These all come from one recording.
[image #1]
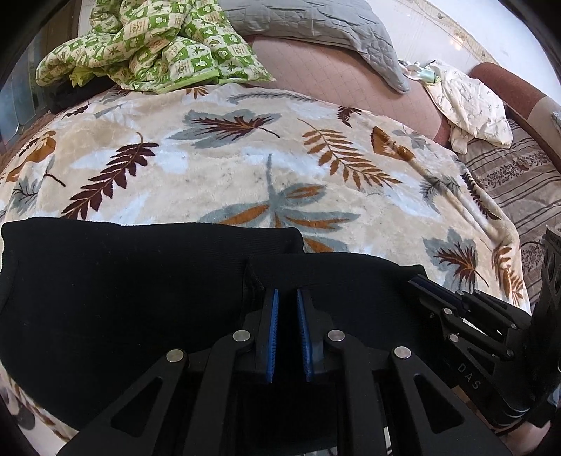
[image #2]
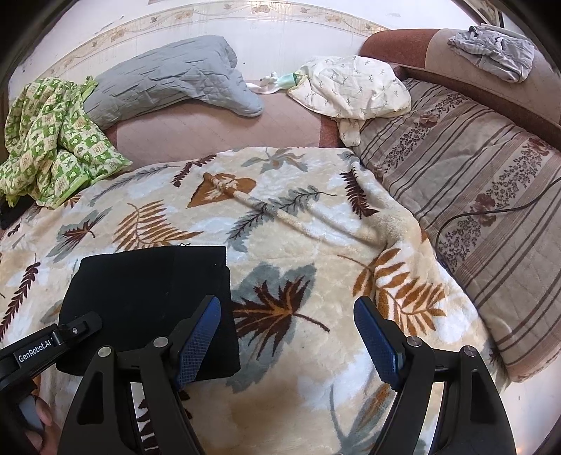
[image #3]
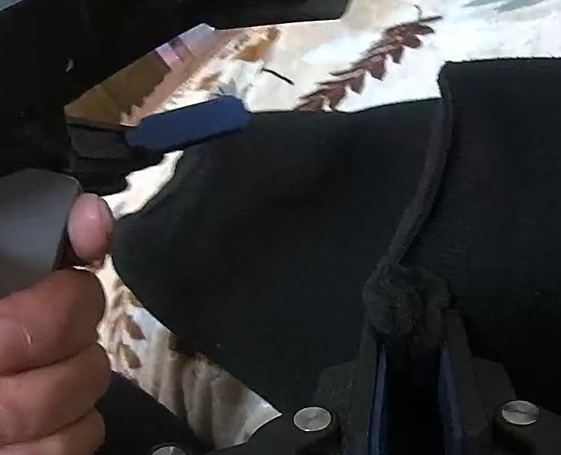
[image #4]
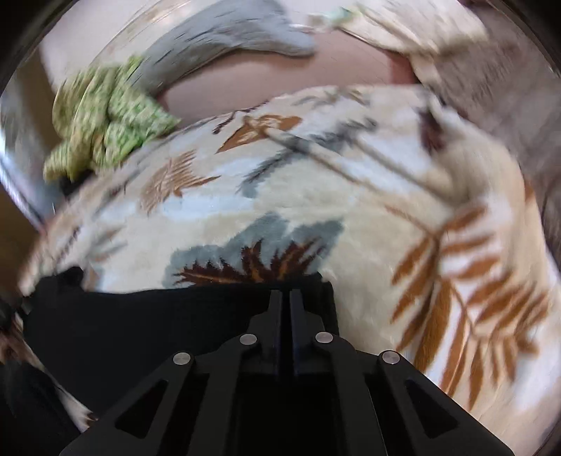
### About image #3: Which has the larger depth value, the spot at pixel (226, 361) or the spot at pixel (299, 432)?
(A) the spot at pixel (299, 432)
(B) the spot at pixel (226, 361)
(B) the spot at pixel (226, 361)

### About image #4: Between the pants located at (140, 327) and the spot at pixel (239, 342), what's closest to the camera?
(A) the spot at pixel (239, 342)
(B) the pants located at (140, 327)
(A) the spot at pixel (239, 342)

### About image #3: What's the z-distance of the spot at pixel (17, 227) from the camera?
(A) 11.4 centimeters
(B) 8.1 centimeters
(A) 11.4 centimeters

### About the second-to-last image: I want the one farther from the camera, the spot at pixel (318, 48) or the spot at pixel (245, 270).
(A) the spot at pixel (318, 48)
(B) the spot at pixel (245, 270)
(A) the spot at pixel (318, 48)

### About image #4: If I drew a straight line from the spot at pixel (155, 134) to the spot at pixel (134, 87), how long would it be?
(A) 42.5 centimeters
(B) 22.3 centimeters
(B) 22.3 centimeters

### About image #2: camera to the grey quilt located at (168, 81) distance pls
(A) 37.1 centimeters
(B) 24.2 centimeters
(A) 37.1 centimeters

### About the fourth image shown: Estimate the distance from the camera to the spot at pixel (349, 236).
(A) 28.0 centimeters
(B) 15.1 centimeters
(B) 15.1 centimeters

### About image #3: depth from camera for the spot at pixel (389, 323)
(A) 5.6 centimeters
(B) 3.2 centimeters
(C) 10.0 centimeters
(C) 10.0 centimeters

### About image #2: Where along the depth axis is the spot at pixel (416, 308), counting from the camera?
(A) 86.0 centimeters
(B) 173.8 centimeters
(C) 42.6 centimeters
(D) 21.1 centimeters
(D) 21.1 centimeters

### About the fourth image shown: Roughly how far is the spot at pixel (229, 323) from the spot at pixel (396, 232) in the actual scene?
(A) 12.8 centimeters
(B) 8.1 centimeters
(A) 12.8 centimeters

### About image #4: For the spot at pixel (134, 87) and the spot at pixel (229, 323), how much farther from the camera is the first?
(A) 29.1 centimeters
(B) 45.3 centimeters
(A) 29.1 centimeters

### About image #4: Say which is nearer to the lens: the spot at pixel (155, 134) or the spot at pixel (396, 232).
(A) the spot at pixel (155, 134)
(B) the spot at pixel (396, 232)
(B) the spot at pixel (396, 232)

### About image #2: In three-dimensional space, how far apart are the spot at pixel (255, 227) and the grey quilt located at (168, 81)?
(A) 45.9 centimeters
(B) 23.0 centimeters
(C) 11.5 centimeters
(A) 45.9 centimeters

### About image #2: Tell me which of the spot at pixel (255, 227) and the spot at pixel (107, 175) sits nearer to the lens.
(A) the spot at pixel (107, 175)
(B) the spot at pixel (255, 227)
(B) the spot at pixel (255, 227)

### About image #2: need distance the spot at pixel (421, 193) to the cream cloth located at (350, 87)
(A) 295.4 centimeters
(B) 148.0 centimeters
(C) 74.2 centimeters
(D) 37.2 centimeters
(D) 37.2 centimeters

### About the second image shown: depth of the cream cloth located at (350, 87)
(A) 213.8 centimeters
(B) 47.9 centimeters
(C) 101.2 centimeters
(B) 47.9 centimeters

